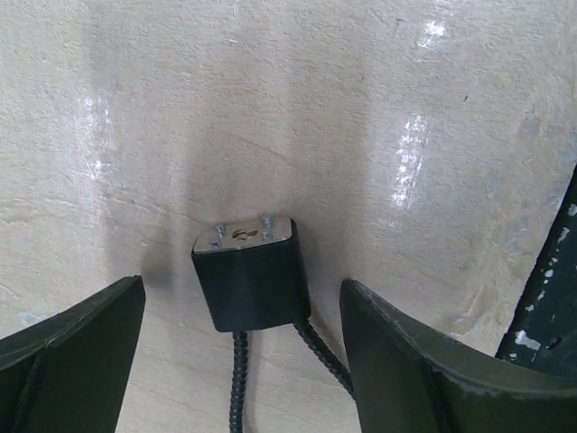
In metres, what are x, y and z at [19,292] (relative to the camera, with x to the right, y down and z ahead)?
(-0.104, 0.029, 0.154)

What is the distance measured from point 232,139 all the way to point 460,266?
0.294ft

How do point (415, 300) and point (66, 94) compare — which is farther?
point (415, 300)

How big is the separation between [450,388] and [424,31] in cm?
9.5

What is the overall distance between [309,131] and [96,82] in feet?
0.218

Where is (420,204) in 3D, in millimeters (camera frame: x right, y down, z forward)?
(43, -4, 139)

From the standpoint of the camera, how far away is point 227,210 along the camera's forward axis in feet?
0.460

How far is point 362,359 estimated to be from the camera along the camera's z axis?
0.385 ft

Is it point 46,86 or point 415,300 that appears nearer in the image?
point 46,86

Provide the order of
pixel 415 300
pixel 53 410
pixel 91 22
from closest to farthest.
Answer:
pixel 53 410 < pixel 91 22 < pixel 415 300

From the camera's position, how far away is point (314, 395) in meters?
0.174

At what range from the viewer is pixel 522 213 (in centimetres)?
14.1

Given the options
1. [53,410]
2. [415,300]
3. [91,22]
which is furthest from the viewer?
[415,300]

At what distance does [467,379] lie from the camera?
0.220ft

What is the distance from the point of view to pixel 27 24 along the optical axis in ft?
0.382

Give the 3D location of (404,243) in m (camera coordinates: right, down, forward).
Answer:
(0.039, 0.009, 0.145)

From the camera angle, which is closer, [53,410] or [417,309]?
[53,410]

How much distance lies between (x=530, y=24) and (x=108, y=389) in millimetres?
152

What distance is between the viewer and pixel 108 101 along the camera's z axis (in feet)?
0.411

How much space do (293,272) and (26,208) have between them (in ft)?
0.313

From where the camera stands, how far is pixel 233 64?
0.122 metres

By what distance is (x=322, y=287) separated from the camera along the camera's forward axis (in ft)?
0.500

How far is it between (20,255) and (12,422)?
0.323 ft
